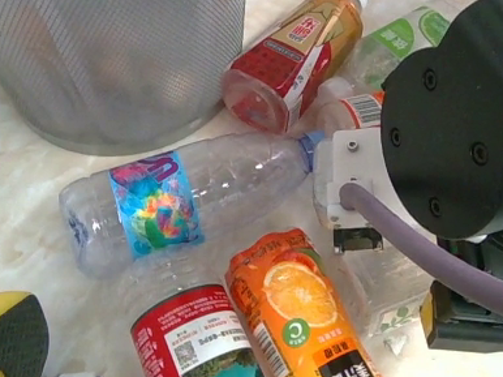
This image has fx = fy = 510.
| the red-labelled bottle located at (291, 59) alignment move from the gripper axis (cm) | 0.6 to the left; 5.6 down |
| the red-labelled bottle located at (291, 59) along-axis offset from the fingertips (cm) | 33.3 |
